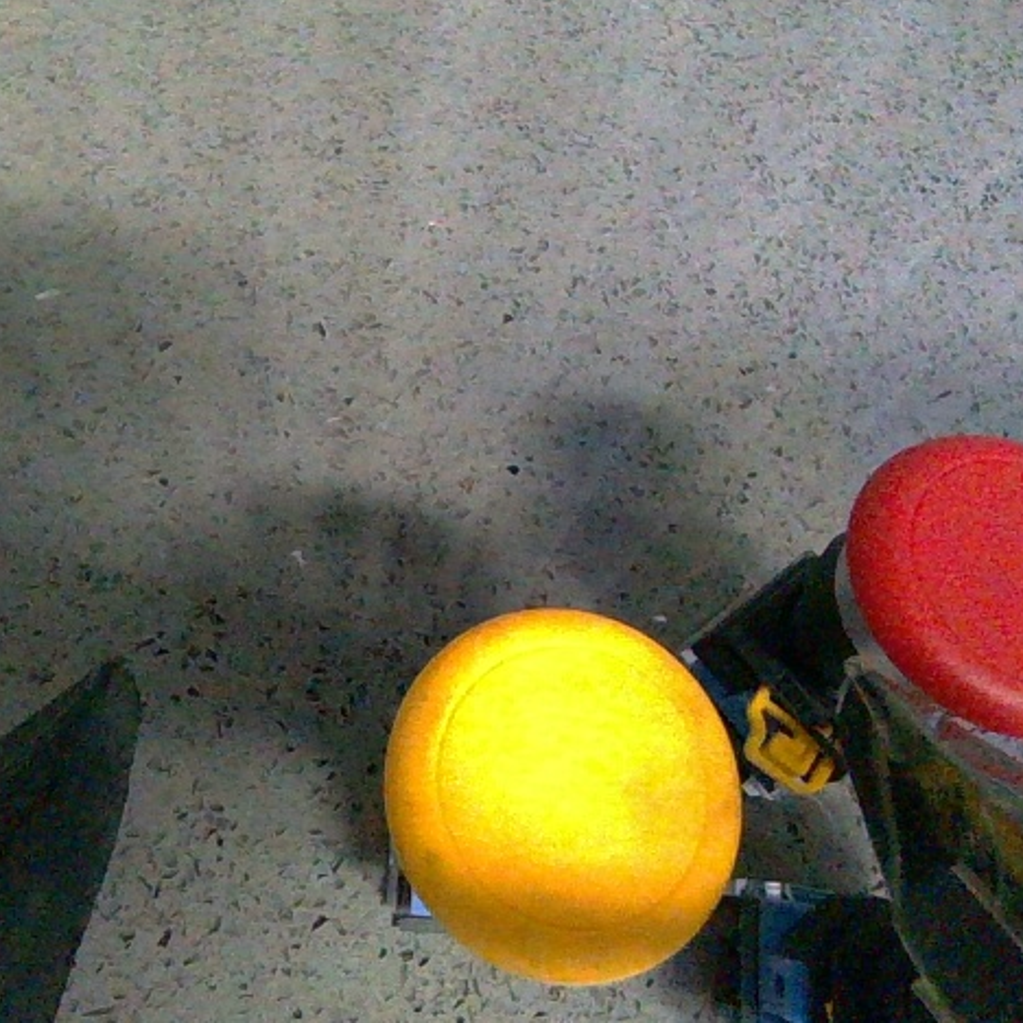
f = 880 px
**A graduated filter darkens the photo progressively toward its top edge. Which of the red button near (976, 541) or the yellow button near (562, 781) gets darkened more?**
the red button

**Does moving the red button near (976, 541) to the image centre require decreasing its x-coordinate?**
yes

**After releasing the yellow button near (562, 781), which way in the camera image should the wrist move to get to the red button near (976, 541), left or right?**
right

